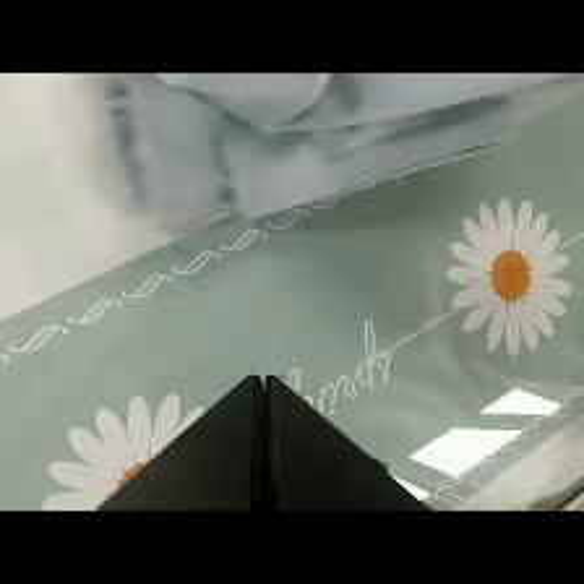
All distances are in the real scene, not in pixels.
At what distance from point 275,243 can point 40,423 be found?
179 millimetres

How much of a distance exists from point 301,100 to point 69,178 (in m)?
0.160

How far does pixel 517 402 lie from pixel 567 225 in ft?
0.486

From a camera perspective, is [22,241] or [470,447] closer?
[22,241]

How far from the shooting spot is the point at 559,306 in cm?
49.8

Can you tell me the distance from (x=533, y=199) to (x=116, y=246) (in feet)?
1.058

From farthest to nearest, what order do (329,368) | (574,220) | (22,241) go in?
(574,220) > (329,368) > (22,241)

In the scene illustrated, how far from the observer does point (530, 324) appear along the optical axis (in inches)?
19.19

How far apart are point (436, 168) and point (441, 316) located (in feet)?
0.357

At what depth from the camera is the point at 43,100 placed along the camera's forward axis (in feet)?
1.165

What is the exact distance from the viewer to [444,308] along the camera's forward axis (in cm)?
45.8

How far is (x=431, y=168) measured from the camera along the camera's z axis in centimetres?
45.5

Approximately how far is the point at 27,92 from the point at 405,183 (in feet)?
0.833

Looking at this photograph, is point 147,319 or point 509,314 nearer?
point 147,319

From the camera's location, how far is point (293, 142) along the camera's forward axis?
0.414 m

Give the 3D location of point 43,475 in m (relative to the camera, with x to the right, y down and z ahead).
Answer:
(-0.130, 0.098, 0.354)

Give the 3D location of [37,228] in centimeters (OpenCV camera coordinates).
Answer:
(-13.3, -4.2, 35.5)

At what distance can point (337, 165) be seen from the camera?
0.427m

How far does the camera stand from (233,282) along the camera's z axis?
39.8 centimetres

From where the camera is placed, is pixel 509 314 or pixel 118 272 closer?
pixel 118 272

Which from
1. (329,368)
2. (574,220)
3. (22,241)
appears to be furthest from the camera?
(574,220)

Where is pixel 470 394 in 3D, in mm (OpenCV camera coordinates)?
(148, 69, 466)

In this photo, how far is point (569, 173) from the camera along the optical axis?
0.503 metres
